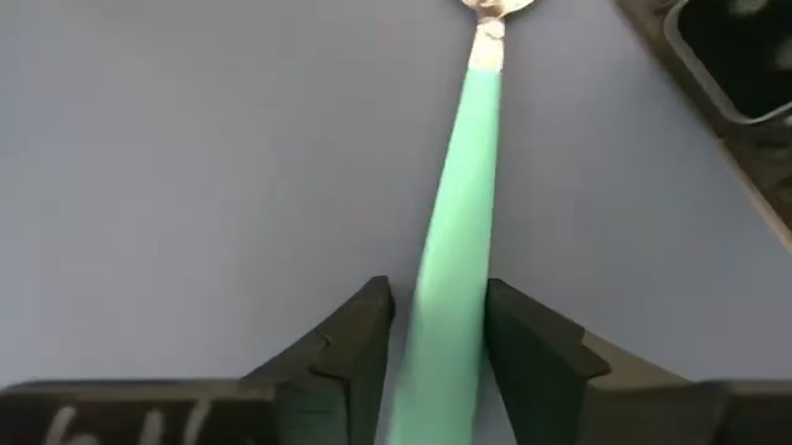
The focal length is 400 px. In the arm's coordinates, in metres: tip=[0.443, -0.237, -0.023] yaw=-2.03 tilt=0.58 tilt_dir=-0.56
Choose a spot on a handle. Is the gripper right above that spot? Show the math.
Handle: at (448, 308)
Going straight down, the gripper lands at: (436, 296)
Gap right in the image ≈ -0.001 m
Gap up in the image ≈ -0.005 m
Image right, in the arm's axes = (cos(yaw), sin(yaw)) = (cos(-2.03), sin(-2.03)) = (-0.443, -0.896)
Image up, in the arm's axes = (-sin(yaw), cos(yaw)) = (0.896, -0.443)
Move = gap right · image right + gap up · image up = -0.001 · (-0.443, -0.896) + (-0.005) · (0.896, -0.443) = (-0.004, 0.003) m
Target = tip + move = (0.443, -0.237) + (-0.004, 0.003) = (0.439, -0.234) m
Length of the move = √((-0.004)² + 0.003²) = 0.005 m
Lined up (within 0.02 m)? 0.005 < 0.02, so yes
